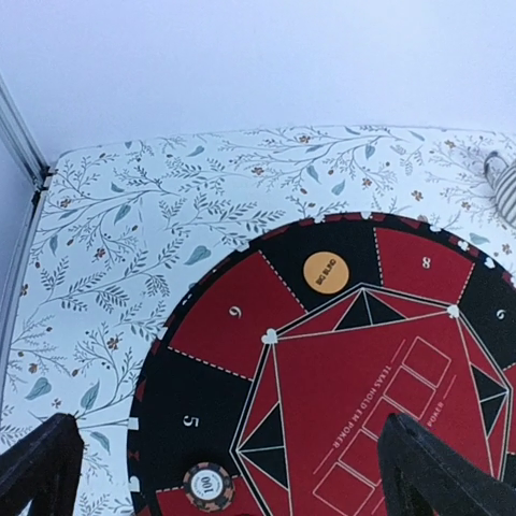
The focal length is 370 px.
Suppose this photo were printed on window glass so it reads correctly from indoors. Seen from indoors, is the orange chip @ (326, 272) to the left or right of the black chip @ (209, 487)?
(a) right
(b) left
(a)
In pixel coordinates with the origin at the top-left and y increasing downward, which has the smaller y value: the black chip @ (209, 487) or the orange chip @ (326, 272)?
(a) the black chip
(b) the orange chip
(b)
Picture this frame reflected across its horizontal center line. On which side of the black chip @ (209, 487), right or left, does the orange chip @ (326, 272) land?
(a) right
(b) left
(a)
